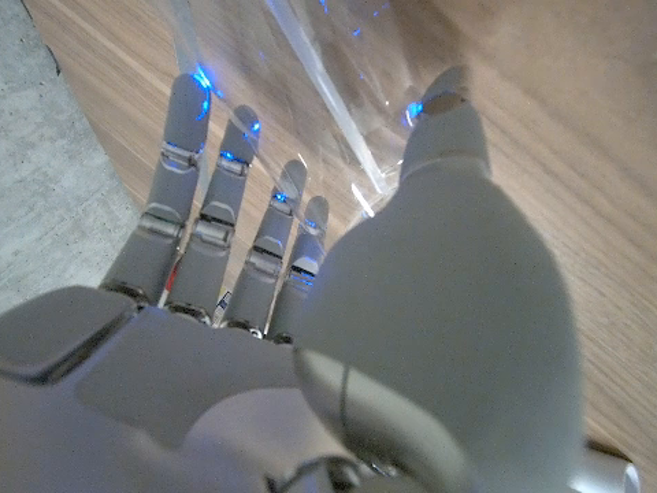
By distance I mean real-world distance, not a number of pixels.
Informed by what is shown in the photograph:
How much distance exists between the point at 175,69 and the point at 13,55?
9.39 inches

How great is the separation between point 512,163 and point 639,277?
75mm

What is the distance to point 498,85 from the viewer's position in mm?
124

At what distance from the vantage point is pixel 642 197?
129mm

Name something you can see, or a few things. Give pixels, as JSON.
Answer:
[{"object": "transparent bottle", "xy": [316, 62]}]

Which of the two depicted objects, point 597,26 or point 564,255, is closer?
point 597,26

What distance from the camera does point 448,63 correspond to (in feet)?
0.418

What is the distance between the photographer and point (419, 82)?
0.133m

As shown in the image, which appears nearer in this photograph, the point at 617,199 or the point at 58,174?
the point at 617,199

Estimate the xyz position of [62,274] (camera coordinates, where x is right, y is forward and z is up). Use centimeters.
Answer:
(-52.4, 54.1, -5.1)

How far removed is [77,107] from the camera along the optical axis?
38.3cm

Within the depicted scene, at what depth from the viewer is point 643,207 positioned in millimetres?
131

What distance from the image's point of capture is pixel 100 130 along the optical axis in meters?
0.401

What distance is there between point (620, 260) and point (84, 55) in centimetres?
42.9

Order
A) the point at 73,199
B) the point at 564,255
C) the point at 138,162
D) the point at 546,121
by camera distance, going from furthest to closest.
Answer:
the point at 73,199, the point at 138,162, the point at 564,255, the point at 546,121

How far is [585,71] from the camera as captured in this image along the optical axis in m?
0.110

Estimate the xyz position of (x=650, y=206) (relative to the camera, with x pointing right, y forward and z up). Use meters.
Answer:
(0.120, 0.129, 0.014)

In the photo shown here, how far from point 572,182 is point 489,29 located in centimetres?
6.8
